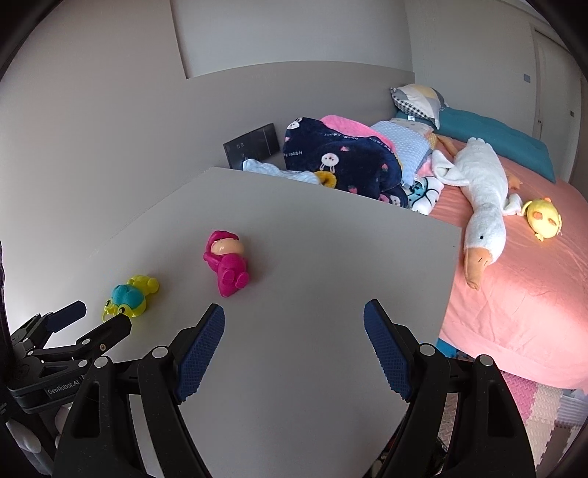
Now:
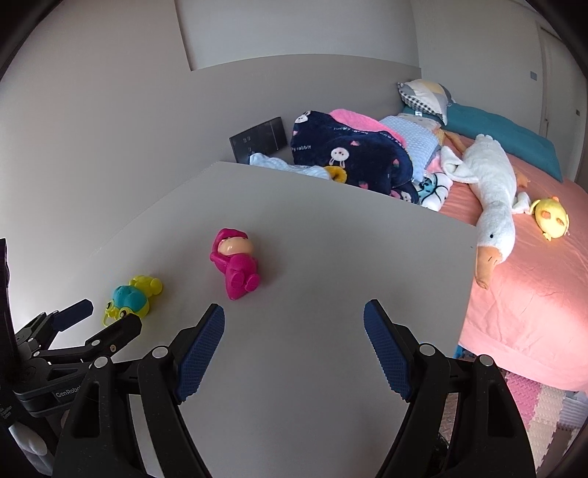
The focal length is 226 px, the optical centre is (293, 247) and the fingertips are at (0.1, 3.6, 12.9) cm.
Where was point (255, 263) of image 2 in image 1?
[245, 262]
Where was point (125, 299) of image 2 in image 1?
[123, 297]
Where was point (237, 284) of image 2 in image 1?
[227, 281]
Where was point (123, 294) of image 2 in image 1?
[121, 292]
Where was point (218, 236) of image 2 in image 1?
[211, 237]
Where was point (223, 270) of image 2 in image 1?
[215, 269]
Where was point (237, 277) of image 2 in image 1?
[228, 275]
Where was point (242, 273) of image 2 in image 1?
[232, 271]
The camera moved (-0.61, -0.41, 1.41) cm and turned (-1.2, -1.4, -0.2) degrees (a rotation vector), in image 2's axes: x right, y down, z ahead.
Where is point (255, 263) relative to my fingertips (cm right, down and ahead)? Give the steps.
Same point in image 1: (245, 262)
Lens distortion: small
Corrected for the turn = (245, 262) rotated by (1.2, 1.4, 0.2) degrees = (251, 257)
Parallax in y = 257 − 263 = -6 px, too small to triangulate
Depth by eye ≈ 19.0 cm
Right of the camera = (x − centre x) × depth / focal length = (255 − 293) × 19.0 / 226 = -3.2 cm
Down from the camera = (y − centre y) × depth / focal length = (263 − 247) × 19.0 / 226 = 1.3 cm
From the fingertips = (right, down, depth) − fingertips = (-3.2, 1.3, 19.0) − (0.1, 3.6, 12.9) = (-3.3, -2.3, 6.1) cm
Between the fingers? no
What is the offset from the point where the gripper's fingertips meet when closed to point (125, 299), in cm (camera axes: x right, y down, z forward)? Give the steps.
Same point in image 1: (123, 297)
Lens distortion: too large to triangulate
Depth by eye ≈ 17.2 cm
Right of the camera ≈ -16.6 cm
Down from the camera ≈ 5.1 cm
From the fingertips = (right, down, depth) − fingertips = (-16.6, 5.1, 17.2) − (0.1, 3.6, 12.9) = (-16.7, 1.5, 4.3) cm
Between the fingers? no
